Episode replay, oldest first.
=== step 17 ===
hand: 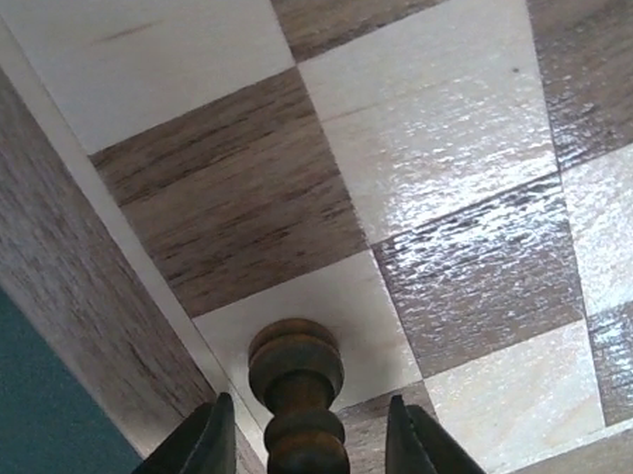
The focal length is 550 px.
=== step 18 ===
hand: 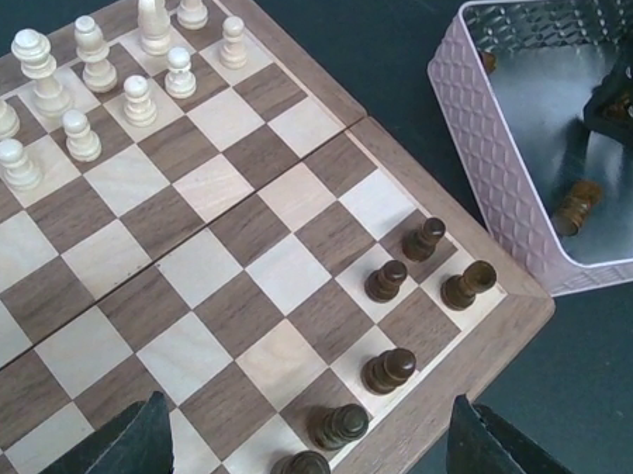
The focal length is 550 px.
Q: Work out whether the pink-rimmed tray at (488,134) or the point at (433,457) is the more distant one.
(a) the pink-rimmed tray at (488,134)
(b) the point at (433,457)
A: a
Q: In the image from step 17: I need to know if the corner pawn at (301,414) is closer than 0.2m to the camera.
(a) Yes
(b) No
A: a
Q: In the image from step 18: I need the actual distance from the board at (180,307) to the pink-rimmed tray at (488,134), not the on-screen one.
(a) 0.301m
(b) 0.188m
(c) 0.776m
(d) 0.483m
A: b
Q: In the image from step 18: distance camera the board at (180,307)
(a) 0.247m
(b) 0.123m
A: a
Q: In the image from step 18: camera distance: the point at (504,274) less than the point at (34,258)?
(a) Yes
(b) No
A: b
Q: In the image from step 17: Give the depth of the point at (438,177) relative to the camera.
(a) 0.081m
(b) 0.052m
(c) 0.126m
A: a
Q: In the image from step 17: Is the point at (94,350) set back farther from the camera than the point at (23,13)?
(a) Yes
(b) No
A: a
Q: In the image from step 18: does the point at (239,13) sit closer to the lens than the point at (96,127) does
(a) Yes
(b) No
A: b
